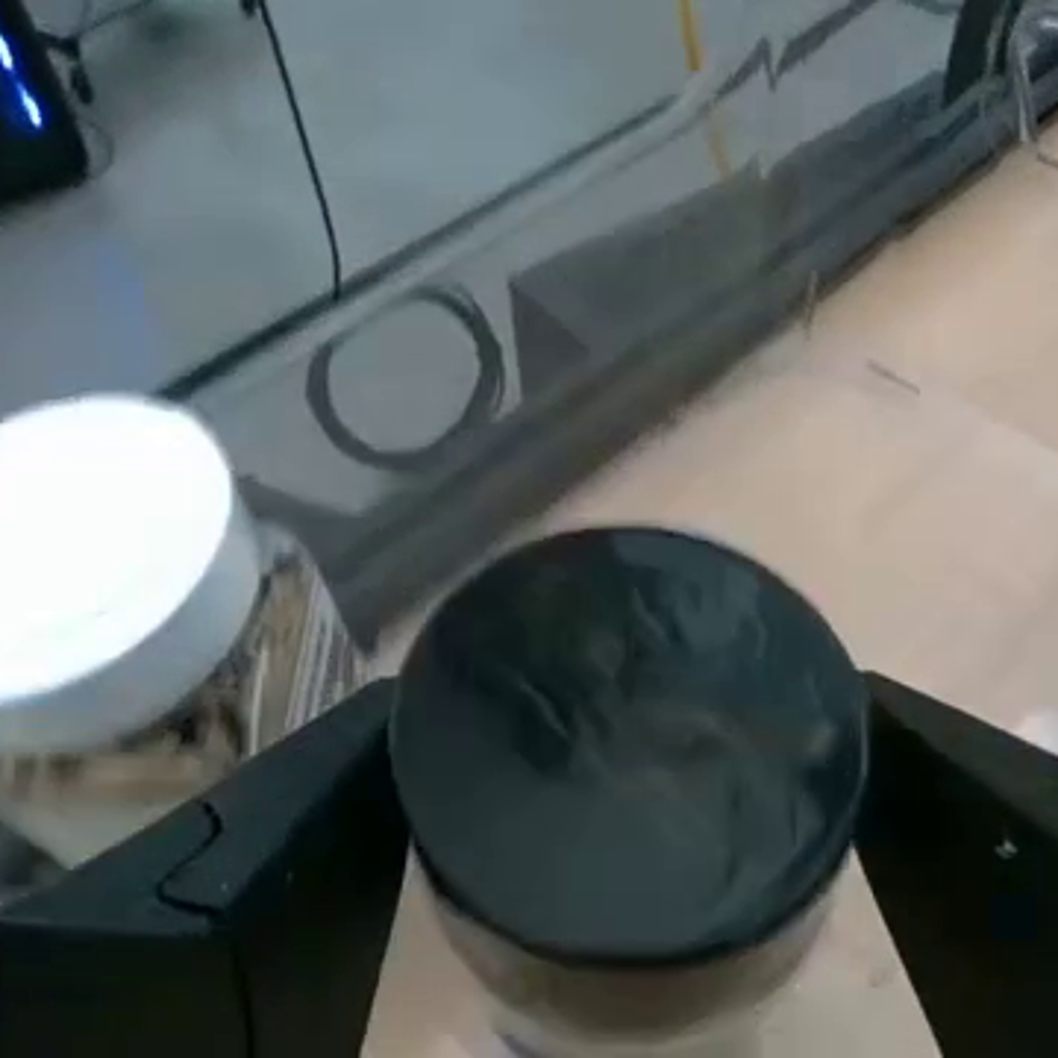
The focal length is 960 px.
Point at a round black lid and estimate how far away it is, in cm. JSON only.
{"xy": [627, 745], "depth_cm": 8.1}
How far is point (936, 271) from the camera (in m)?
0.260
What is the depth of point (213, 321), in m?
1.519
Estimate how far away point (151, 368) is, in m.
1.467
